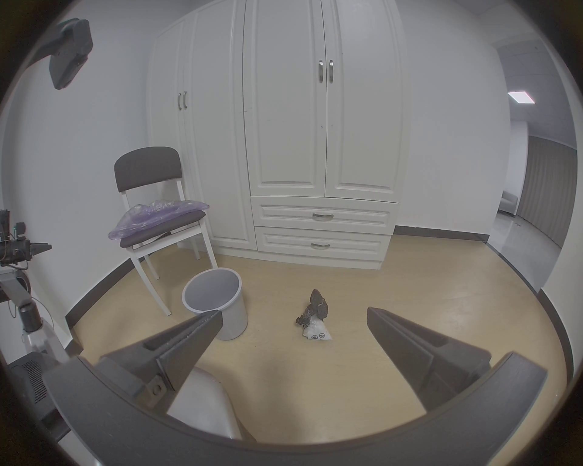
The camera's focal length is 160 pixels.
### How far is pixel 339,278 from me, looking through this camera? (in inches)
That's 34.8 in.

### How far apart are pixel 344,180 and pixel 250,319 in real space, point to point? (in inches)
About 31.0 in.

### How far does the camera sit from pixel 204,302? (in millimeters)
Its depth is about 595 mm.

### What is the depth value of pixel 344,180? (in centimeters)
71.4 cm from the camera.

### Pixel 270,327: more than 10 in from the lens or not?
yes

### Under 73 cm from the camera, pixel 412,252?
no

